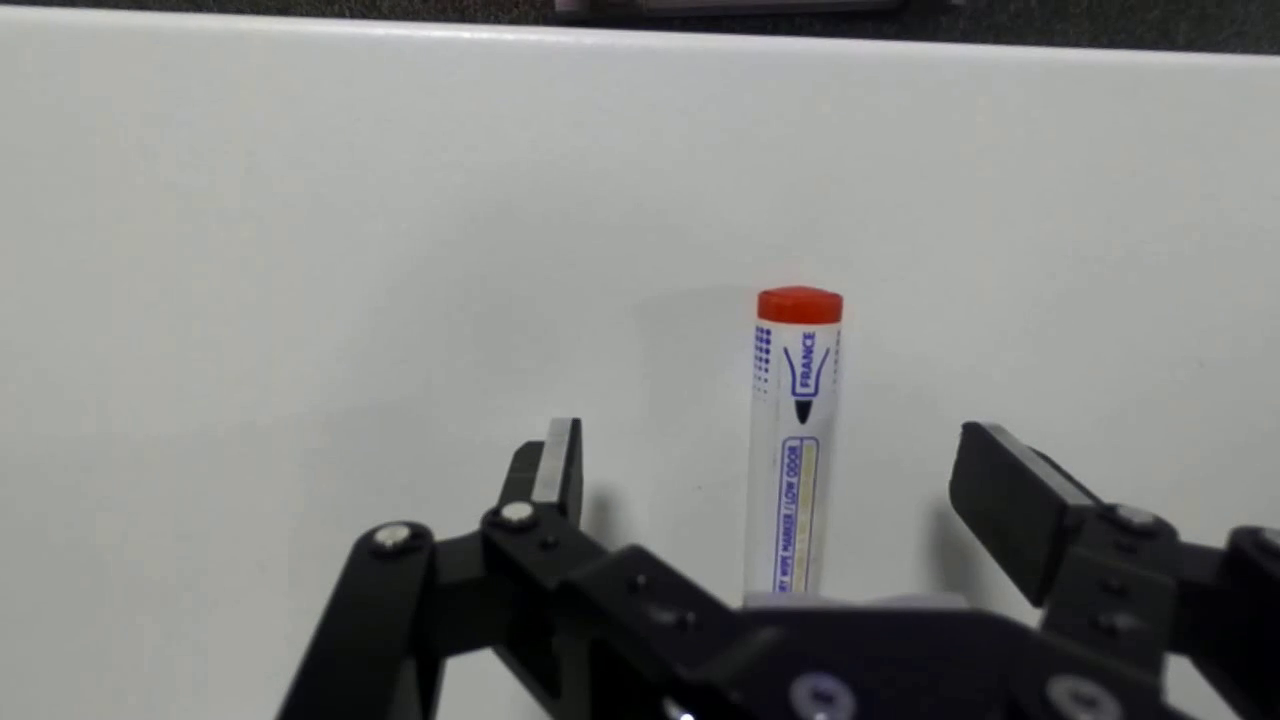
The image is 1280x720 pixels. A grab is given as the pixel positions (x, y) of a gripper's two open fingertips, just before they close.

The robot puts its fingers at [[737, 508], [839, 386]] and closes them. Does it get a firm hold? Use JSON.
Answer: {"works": false, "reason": "too_narrow"}

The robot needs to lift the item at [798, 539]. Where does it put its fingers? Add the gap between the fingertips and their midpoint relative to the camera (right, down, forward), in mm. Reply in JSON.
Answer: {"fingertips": [[707, 450], [867, 448]], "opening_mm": 40, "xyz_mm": [37, 22, 185]}

